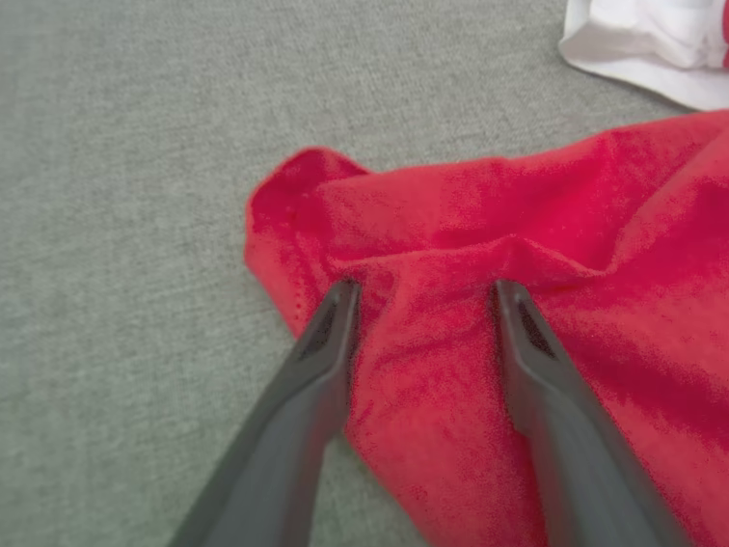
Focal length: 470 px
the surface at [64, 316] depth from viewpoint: 0.111 m
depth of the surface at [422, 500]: 0.089 m
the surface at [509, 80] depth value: 0.133 m
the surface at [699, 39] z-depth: 0.121 m
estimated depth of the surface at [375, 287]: 0.106 m
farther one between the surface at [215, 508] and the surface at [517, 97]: The surface at [517, 97]
